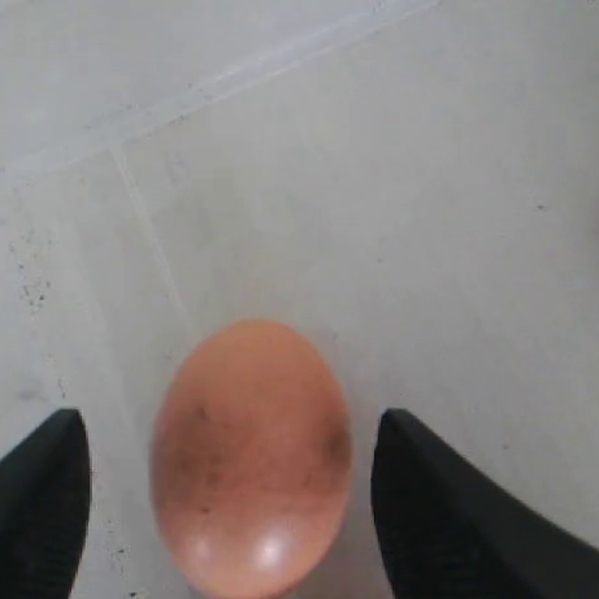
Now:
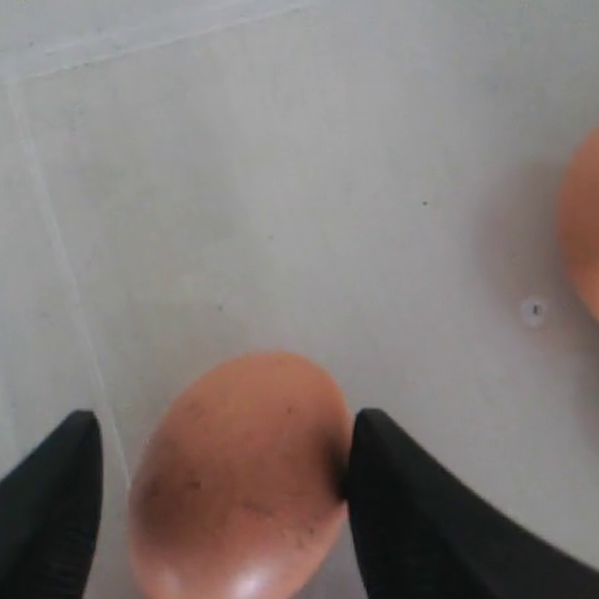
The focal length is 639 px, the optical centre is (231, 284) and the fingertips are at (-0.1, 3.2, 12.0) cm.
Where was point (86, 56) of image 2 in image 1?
[181, 109]
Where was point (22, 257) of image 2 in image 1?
[139, 301]
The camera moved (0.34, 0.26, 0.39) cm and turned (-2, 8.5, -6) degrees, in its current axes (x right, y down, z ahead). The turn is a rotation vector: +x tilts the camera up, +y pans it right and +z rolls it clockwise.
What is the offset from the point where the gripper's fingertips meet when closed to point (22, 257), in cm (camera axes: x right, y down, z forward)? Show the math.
In image 1: (139, 301)
Lens distortion: small
Corrected for the turn = (139, 301) rotated by (2, -8.5, 6) degrees = (39, 264)
Disparity in x = 39 - 22 = 17 px
Pixels from centre = 39 - 231 = -192 px
Depth = (focal length * move right - pixels from centre * move ahead) / disparity = (639 * 0.34 - (-192) * 0.39) / 17 = (217.26 - (-74.88)) / 17 = 292.14 / 17 = 17.2 cm
Right of the camera = (x - centre x) * depth / focal length = (22 - 231) * 17.2 / 639 = -5.6 cm
Down from the camera = (y - centre y) * depth / focal length = (257 - 284) * 17.2 / 639 = -0.7 cm
Offset = (right, down, depth) - fingertips = (-5.6, -0.7, 17.2) - (-0.1, 3.2, 12.0) = (-5.5, -3.9, 5.2) cm
Between the fingers? no
